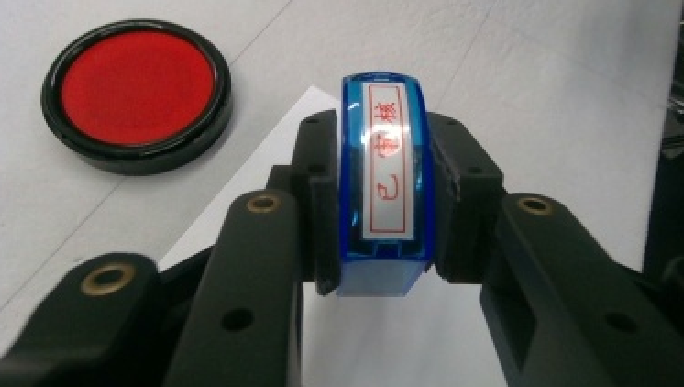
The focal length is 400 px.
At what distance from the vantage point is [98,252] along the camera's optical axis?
140 millimetres

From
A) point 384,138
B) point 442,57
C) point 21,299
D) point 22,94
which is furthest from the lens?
point 442,57

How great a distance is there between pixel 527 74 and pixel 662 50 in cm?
9.7

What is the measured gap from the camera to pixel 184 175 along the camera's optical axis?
156 millimetres

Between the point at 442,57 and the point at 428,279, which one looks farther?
the point at 442,57

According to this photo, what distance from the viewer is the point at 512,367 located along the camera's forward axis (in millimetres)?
73

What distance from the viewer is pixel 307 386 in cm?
13.2

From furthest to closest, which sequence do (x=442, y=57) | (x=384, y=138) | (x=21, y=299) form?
(x=442, y=57)
(x=21, y=299)
(x=384, y=138)

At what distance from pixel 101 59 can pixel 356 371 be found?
0.154 m

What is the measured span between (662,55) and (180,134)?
26.5 centimetres

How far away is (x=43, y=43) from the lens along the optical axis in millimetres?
172

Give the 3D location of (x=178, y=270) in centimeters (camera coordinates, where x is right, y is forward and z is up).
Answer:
(-3.0, 7.5, -1.4)

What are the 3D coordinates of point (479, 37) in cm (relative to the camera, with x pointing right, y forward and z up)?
(7.4, 20.9, 8.4)

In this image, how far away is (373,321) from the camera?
5.64 inches

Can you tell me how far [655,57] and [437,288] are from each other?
0.198 m

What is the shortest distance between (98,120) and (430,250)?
0.130 meters

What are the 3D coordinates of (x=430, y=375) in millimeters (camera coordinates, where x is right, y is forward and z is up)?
(31, 139, -63)

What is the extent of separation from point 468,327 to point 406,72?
0.119m

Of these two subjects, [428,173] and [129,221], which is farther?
[129,221]

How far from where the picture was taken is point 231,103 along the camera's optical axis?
16.9 cm

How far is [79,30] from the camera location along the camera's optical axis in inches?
6.98

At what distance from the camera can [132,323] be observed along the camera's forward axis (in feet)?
0.181

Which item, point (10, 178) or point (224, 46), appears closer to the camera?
point (10, 178)
